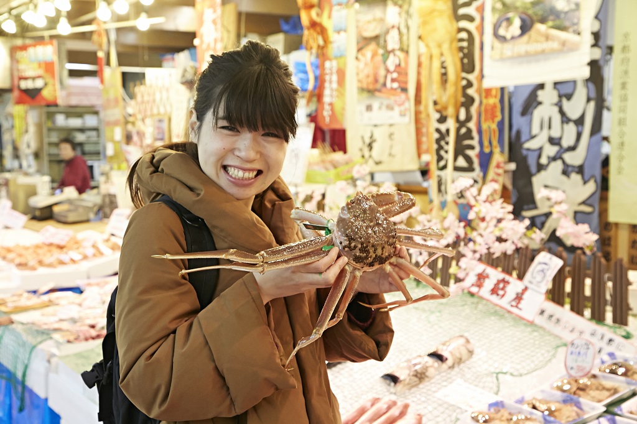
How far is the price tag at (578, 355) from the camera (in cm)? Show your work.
Edge pixels: (579, 337), (579, 378)
True size ≈ 14.2 cm
Size in the image = 378 - 337 = 41 px
Focal length ≈ 540 px
Distance from the camera = focal length × true size / size in the image = 540 × 14.2 / 41 = 187.0 cm
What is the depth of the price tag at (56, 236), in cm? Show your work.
Edge pixels: (39, 232), (70, 239)
True size ≈ 23.1 cm
Size in the image = √((70 - 39)² + (239 - 232)²) = 32 px
Distance from the camera = focal length × true size / size in the image = 540 × 23.1 / 32 = 389.8 cm
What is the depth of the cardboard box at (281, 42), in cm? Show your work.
Edge pixels: (265, 41), (301, 45)
True size ≈ 31.8 cm
Size in the image = √((301 - 265)² + (45 - 41)²) = 36 px
Distance from the camera = focal length × true size / size in the image = 540 × 31.8 / 36 = 477.0 cm
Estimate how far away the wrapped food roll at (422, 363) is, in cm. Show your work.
Edge pixels: (387, 385), (472, 343)
True size ≈ 35.6 cm
Size in the image = √((472 - 387)² + (385 - 343)²) = 95 px
Distance from the camera = focal length × true size / size in the image = 540 × 35.6 / 95 = 202.4 cm
